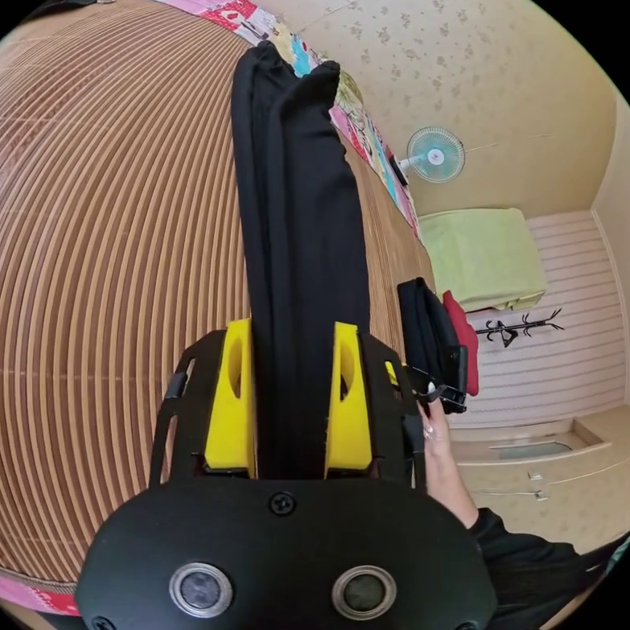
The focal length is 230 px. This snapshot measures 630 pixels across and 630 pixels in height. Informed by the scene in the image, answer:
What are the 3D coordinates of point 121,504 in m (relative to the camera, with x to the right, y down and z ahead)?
(-0.112, 0.111, 0.072)

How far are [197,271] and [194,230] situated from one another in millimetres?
35

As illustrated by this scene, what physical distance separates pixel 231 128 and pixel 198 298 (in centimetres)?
21.9

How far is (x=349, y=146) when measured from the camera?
2.038ft

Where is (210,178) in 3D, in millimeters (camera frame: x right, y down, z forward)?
(-93, -128, 175)

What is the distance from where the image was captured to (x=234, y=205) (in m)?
0.195

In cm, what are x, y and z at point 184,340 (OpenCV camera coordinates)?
(-8.7, 1.7, 13.6)

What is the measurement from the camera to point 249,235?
19.4 centimetres

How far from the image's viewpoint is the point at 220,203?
181 millimetres

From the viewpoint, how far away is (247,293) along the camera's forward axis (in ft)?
0.614

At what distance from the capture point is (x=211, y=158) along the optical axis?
17.9 centimetres

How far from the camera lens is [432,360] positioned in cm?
57.2

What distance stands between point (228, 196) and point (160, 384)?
0.173 m

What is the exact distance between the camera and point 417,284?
642 millimetres

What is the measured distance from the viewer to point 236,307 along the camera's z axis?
0.176 meters

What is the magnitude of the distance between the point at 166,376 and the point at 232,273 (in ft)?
0.319
